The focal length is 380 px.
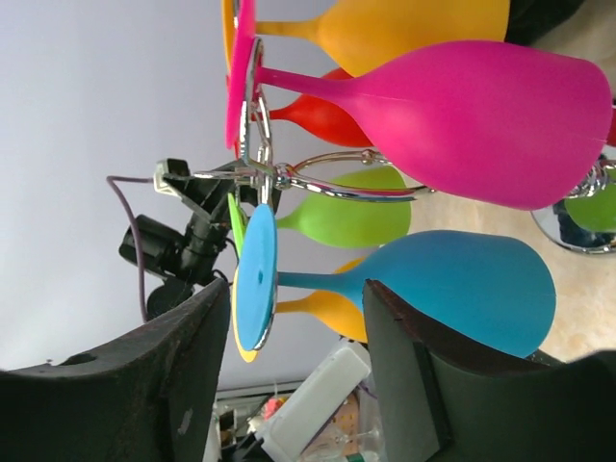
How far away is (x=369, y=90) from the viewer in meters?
0.183

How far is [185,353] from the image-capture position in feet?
0.292

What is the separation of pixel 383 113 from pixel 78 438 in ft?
0.552

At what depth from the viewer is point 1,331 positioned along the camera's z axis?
2.426 feet

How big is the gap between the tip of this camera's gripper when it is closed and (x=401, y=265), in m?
0.081

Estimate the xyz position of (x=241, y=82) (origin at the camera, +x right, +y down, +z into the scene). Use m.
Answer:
(-0.028, -0.064, 0.158)

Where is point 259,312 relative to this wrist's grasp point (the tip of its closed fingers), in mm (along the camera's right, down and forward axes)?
(-19, 17, 31)

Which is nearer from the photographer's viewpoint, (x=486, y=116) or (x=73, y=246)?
(x=486, y=116)

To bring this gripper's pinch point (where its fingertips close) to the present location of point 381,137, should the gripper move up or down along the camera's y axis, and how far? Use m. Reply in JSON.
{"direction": "up", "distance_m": 0.068}

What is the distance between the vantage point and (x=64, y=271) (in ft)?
2.444

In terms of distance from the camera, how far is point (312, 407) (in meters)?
0.514

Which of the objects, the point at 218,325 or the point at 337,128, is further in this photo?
the point at 337,128

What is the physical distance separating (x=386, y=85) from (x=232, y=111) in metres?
0.074

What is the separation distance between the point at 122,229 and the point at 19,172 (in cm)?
20.4

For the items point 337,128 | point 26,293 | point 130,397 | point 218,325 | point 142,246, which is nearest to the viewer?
point 130,397

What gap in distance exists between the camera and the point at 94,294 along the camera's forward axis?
76.6 cm

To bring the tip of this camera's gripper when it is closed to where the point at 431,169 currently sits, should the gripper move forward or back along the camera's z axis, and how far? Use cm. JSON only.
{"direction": "forward", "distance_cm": 3.4}

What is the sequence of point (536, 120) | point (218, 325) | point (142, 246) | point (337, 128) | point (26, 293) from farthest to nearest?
point (26, 293), point (142, 246), point (337, 128), point (536, 120), point (218, 325)

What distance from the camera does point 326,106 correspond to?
33.8 centimetres

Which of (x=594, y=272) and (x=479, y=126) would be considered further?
(x=594, y=272)

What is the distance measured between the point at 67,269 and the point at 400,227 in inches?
26.87

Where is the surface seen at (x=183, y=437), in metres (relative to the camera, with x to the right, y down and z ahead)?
(-0.029, 0.048, 0.088)

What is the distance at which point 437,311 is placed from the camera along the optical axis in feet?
0.647

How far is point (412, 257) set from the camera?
21.0cm

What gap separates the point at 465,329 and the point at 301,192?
25.98 inches

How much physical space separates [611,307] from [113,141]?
2.608 feet

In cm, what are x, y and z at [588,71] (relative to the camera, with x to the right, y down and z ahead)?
(12.6, -7.3, 16.7)
